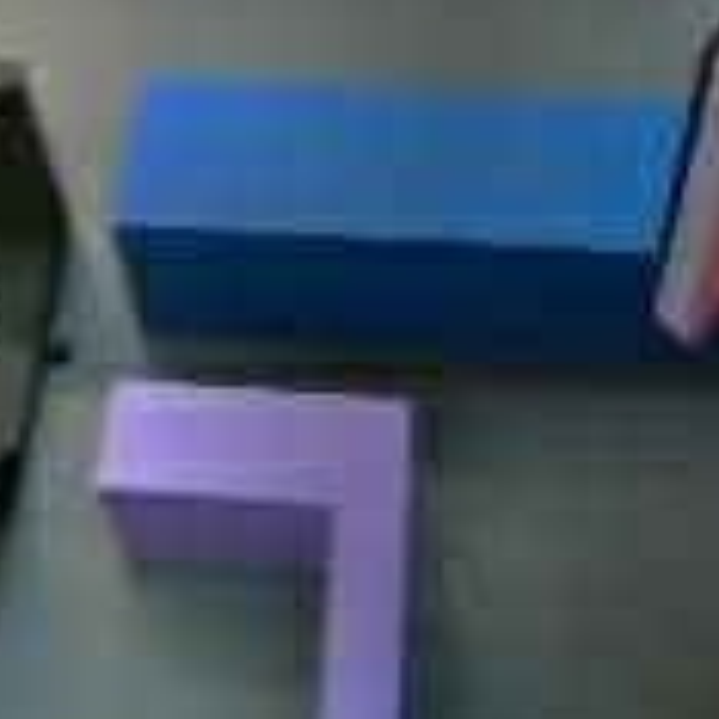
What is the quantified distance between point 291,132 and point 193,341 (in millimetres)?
52

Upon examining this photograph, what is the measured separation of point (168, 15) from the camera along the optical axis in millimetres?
306

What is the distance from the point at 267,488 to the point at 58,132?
128mm

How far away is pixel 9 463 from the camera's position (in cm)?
23.9

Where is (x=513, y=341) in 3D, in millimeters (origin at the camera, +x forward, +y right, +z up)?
(252, 41, 4)

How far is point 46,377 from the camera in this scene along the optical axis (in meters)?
0.26

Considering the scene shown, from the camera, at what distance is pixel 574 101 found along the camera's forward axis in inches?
9.48

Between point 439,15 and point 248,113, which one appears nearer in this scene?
point 248,113

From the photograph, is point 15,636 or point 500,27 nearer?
point 15,636

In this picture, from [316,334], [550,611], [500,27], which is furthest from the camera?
[500,27]

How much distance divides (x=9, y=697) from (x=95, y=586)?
0.03m

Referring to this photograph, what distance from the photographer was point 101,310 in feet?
0.86

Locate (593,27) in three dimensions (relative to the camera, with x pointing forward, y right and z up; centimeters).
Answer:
(30.2, 7.6, 8.1)

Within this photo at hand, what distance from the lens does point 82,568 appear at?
0.23 m

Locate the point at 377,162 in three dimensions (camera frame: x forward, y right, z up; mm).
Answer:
(234, 5, 36)

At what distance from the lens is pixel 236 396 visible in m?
0.22

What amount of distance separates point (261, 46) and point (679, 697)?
0.613 ft

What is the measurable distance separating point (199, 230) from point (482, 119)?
7.3 centimetres

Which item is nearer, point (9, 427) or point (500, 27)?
point (9, 427)

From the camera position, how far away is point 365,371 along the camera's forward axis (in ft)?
0.83

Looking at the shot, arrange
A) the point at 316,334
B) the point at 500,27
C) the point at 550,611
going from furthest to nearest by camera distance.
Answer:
the point at 500,27 → the point at 316,334 → the point at 550,611

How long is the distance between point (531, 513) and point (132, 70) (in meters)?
0.16

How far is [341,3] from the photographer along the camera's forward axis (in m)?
0.31
